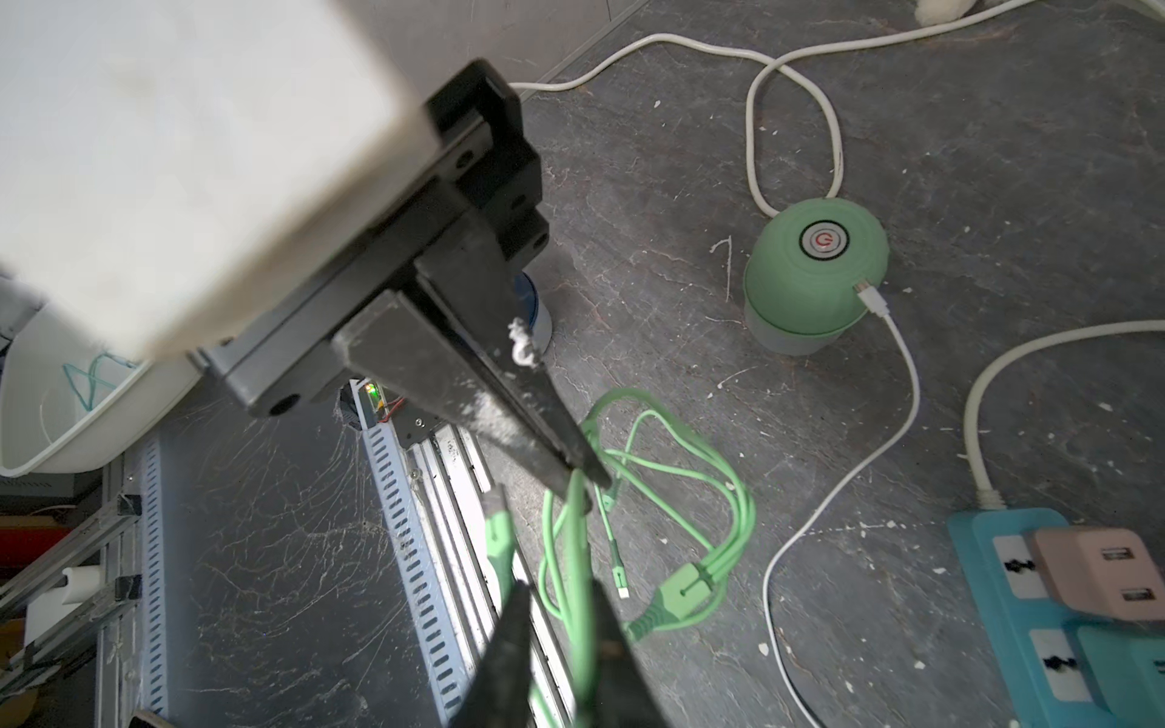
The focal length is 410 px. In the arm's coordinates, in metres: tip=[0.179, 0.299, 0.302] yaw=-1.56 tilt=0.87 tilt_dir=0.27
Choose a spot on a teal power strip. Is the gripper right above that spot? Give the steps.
Teal power strip: pixel (1029, 623)
Spot straight below the gripper: (563, 597)
Error right in the picture ≈ 0.221 m
Error up in the picture ≈ -0.032 m
Picture right, in the arm's axes = (cos(yaw), sin(yaw)) = (cos(-1.56), sin(-1.56)) = (0.011, -1.000)
Picture up, in the arm's axes = (-sin(yaw), cos(yaw)) = (1.000, 0.011)
Move = error right × picture right + error up × picture up = 0.221 × (0.011, -1.000) + (-0.032) × (1.000, 0.011) = (-0.030, -0.221) m
Target = tip + move = (0.179, 0.299) + (-0.030, -0.221) = (0.149, 0.078) m
Distance to move = √((-0.030)² + (-0.221)²) = 0.223 m
Lined up (within 0.02 m)? 0.223 ≥ 0.02, so no
